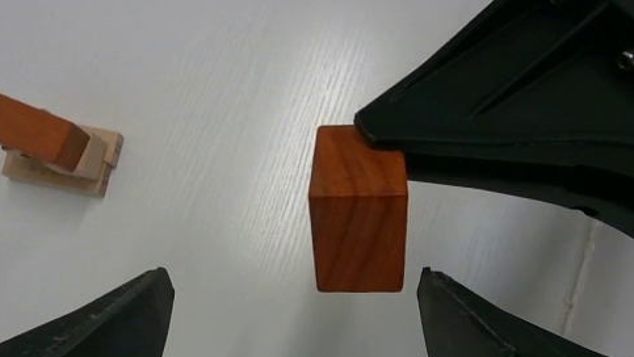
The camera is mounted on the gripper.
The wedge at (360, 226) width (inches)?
1.2 in wide.
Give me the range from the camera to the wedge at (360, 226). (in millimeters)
That's 157 mm.
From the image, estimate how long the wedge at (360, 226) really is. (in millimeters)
Looks like 54 mm.
